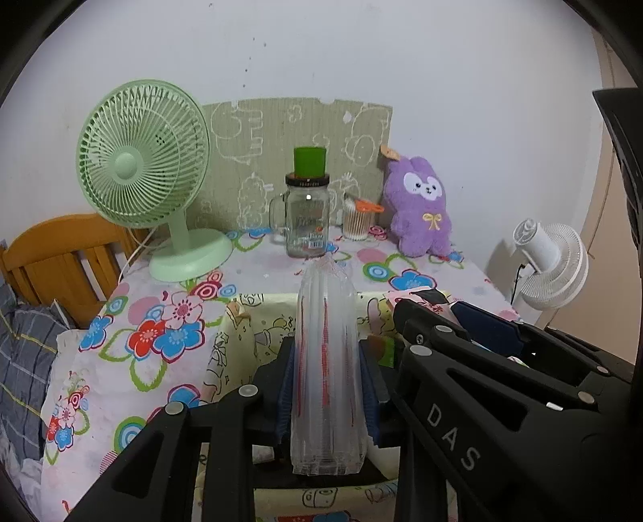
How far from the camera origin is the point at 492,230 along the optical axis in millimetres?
635

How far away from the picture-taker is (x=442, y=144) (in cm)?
47.0

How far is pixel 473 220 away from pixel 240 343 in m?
0.689

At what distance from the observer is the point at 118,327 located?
10.51 inches

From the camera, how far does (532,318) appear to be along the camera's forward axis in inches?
39.24

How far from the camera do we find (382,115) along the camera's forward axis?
0.422 meters

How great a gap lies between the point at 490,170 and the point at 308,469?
74.0 centimetres

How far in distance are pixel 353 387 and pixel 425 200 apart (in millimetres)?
429

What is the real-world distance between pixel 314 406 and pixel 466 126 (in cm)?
65.7

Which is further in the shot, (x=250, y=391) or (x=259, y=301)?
(x=259, y=301)

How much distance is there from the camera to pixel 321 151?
0.346 metres

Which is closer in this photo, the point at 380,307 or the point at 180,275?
the point at 380,307

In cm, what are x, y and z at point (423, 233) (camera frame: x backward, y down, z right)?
(-43.0, -8.8, 18.6)

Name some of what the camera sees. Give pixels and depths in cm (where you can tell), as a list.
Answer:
- plain white wall (362, 52)
- table (133, 361): 22.8 cm
- wooden chair (60, 257)
- green cartoon-printed board (257, 161): 44.9 cm

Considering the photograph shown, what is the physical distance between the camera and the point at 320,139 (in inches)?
17.42

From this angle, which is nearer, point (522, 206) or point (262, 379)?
point (262, 379)

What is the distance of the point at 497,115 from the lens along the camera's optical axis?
16.50 inches

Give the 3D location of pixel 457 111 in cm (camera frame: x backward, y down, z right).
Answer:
(-41.9, -40.2, 31.7)
